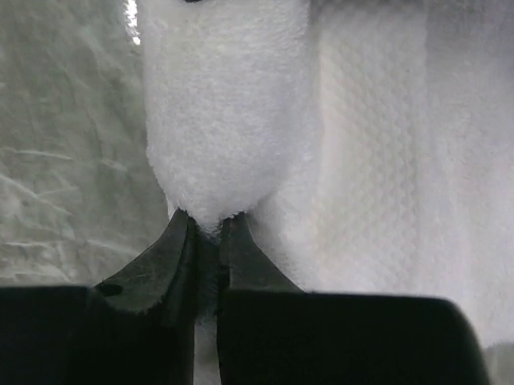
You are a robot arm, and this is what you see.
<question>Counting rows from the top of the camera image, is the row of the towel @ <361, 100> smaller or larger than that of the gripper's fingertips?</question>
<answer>The row number is smaller for the towel @ <361, 100>.</answer>
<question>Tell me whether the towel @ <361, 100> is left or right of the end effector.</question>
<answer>Easy: right.</answer>
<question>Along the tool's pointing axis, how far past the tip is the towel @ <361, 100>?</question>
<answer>About 0.031 meters.</answer>
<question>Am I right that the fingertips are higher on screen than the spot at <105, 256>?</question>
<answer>Yes.</answer>
